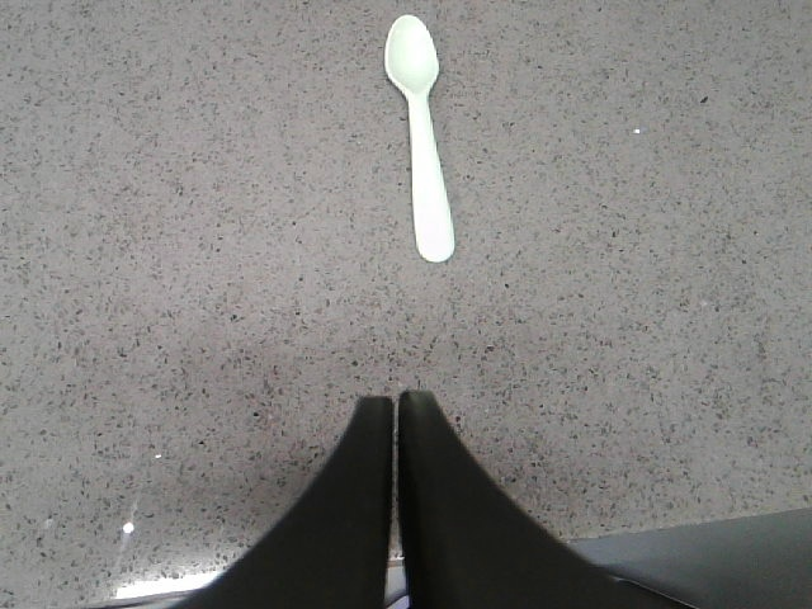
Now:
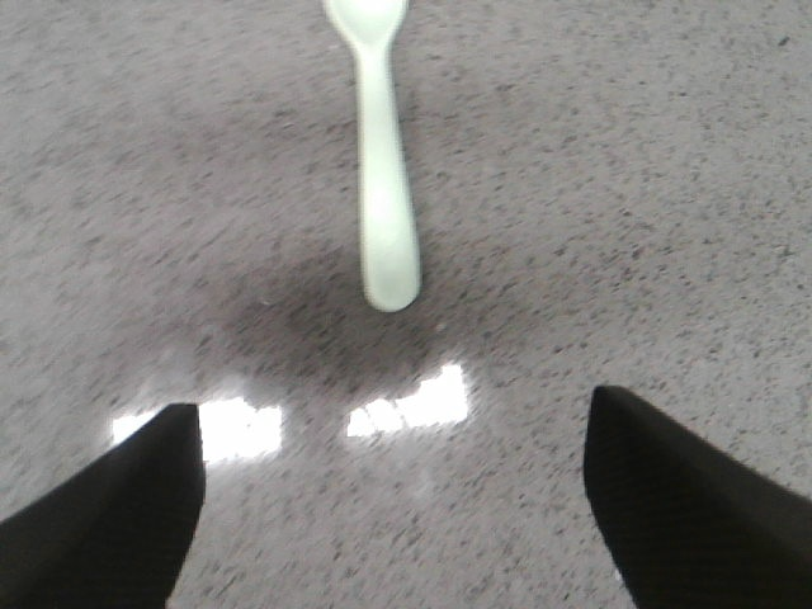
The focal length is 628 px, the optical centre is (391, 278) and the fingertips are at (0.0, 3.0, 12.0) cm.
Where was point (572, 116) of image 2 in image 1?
[559, 142]
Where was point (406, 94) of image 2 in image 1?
[441, 126]
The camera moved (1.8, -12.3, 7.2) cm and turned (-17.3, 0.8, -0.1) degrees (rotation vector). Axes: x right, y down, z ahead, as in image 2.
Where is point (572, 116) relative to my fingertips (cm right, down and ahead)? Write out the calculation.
Match in image 1: (559, 142)
Lens distortion: small
Without the rotation = (559, 142) rotated by (17.3, -0.8, 0.1) degrees = (570, -76)
Disparity in y = -76 − 116 = -192 px
Pixels from centre = -76 − 278 = -354 px
Depth = (focal length × move down − pixels from centre × move ahead) / disparity = (628 × (-12.3) − (-354) × 7.2) / (-192) = (-7724.4 − (-2548.8)) / (-192) = -5175.6 / (-192) = 27.0 cm
Right of the camera = (x − centre x) × depth / focal length = (572 − 391) × 27.0 / 628 = 7.8 cm
Down from the camera = (y − centre y) × depth / focal length = (116 − 278) × 27.0 / 628 = -7.0 cm
Offset = (right, down, depth) − fingertips = (7.8, -7.0, 27.0) − (0.0, 3.0, 12.0) = (7.8, -10.0, 15.0) cm
If I closed now, would that point be between the fingertips? no
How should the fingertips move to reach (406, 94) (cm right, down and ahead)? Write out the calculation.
Match in image 1: (441, 126)
Lens distortion: small
Without the rotation = (441, 126) rotated by (17.3, -0.8, 0.1) degrees = (439, -98)
Disparity in y = -98 − 94 = -192 px
Pixels from centre = -98 − 278 = -376 px
Depth = (focal length × move down − pixels from centre × move ahead) / disparity = (628 × (-12.3) − (-376) × 7.2) / (-192) = (-7724.4 − (-2707.2)) / (-192) = -5017.2 / (-192) = 26.1 cm
Right of the camera = (x − centre x) × depth / focal length = (406 − 391) × 26.1 / 628 = 0.6 cm
Down from the camera = (y − centre y) × depth / focal length = (94 − 278) × 26.1 / 628 = -7.6 cm
Offset = (right, down, depth) − fingertips = (0.6, -7.6, 26.1) − (0.0, 3.0, 12.0) = (0.6, -10.6, 14.1) cm
If I closed now, would that point be between the fingertips? no
